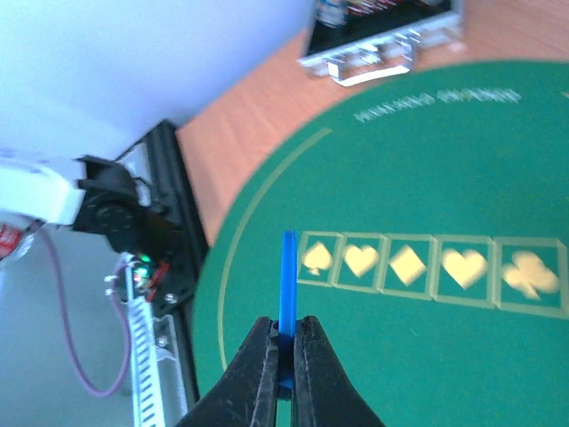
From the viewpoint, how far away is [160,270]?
1.472 ft

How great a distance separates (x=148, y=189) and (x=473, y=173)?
474mm

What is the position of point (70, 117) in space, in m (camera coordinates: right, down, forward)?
(-0.384, -0.169, 0.620)

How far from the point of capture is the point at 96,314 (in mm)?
502

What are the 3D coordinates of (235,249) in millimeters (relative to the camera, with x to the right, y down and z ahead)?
(-60, 46, 425)

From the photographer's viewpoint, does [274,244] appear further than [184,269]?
No

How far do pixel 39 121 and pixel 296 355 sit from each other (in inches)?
27.99

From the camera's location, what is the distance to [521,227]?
0.915 ft

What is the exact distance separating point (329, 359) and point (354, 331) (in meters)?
0.257

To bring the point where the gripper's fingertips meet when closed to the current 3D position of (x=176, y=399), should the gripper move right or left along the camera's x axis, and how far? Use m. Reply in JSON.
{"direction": "left", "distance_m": 0.115}

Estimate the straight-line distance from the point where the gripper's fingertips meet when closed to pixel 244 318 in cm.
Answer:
29.0

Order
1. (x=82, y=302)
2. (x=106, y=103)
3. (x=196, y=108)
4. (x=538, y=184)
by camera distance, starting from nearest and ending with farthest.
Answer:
1. (x=538, y=184)
2. (x=82, y=302)
3. (x=106, y=103)
4. (x=196, y=108)

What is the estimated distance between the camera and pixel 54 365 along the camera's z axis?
0.494 m

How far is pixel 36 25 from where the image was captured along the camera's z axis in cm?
51.1

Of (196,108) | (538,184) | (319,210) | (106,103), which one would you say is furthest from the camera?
(196,108)

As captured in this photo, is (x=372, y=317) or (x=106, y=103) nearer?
(x=372, y=317)

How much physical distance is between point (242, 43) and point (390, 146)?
0.397 m

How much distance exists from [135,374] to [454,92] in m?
0.485

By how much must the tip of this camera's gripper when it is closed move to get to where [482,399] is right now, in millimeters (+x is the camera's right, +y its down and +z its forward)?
(137, 98, 144)

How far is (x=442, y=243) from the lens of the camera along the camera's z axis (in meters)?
0.305

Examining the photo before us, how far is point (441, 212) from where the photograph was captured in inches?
12.53

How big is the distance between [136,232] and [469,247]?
344 millimetres

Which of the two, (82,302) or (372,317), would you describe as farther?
(82,302)

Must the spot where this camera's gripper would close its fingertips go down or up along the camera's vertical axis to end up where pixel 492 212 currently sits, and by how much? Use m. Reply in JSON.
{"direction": "up", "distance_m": 0.032}

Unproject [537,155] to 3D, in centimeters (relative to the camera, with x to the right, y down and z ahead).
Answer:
(22.0, -4.9, 29.9)

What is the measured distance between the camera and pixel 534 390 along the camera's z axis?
0.751ft

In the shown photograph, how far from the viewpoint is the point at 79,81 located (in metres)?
0.583
